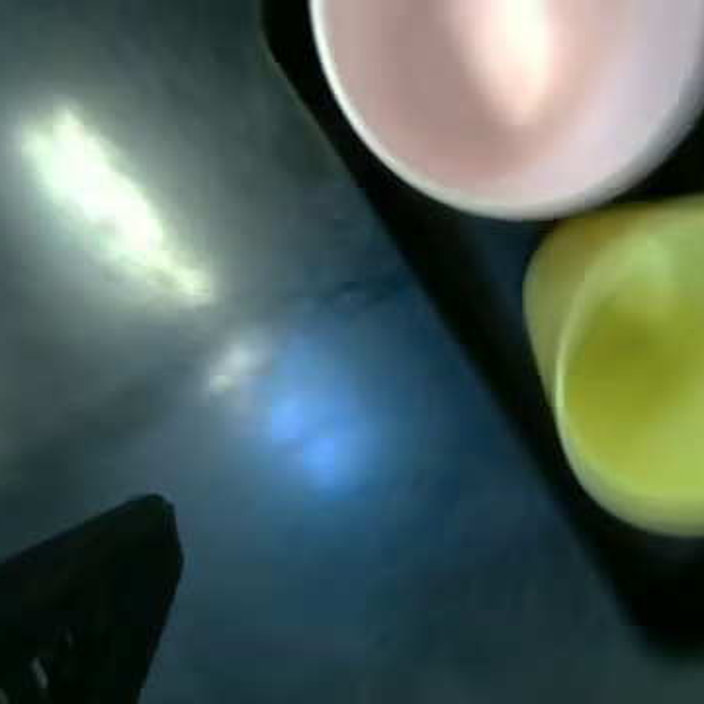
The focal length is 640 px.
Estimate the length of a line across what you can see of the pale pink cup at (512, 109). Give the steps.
Actual span: about 7.3 cm
Opposite edges: (345, 109), (697, 109)
Span in the image = 697 - 345 = 352 px
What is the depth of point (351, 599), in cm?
25.4
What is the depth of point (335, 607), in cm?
25.4
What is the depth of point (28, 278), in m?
0.204
